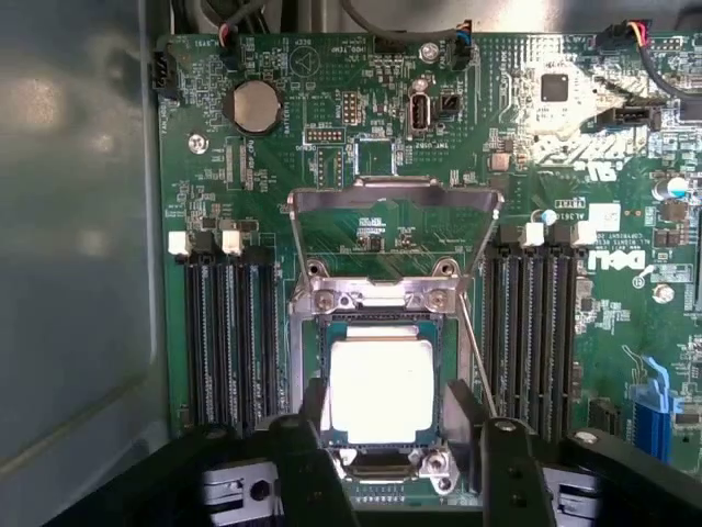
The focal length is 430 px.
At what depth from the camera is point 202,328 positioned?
0.178 metres

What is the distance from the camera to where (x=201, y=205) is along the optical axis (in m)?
0.178

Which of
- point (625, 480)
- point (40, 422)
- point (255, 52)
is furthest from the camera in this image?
point (255, 52)

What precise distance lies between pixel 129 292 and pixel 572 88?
0.191 m

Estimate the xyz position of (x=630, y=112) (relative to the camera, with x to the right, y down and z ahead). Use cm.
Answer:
(11.0, -6.1, 16.8)

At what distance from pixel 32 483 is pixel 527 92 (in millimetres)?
209

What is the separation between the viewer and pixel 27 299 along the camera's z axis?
0.352ft

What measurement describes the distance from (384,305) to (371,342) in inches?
0.61

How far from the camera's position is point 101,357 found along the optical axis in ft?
0.457

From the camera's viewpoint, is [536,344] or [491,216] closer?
[491,216]

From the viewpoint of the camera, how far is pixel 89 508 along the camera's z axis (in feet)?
0.249

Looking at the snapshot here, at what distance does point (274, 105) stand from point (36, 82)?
0.081 m

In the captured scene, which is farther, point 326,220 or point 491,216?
point 326,220

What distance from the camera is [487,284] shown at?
179 mm

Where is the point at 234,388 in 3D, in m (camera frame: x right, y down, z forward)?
(-0.049, 0.050, 0.182)

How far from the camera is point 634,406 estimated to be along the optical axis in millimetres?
186

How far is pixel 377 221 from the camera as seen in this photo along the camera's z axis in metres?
0.179

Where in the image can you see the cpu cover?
(394, 202)
